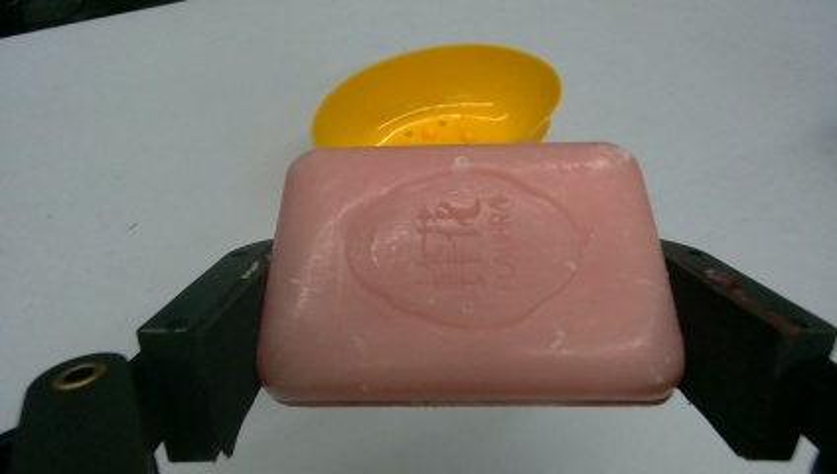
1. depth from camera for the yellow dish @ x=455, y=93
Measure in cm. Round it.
roughly 24 centimetres
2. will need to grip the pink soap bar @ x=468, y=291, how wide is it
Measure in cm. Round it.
roughly 5 centimetres
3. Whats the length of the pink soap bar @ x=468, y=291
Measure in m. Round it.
roughly 0.07 metres
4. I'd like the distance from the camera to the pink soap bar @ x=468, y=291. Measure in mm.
roughly 72 millimetres
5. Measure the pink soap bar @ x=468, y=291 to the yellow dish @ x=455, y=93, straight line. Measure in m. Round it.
roughly 0.19 metres
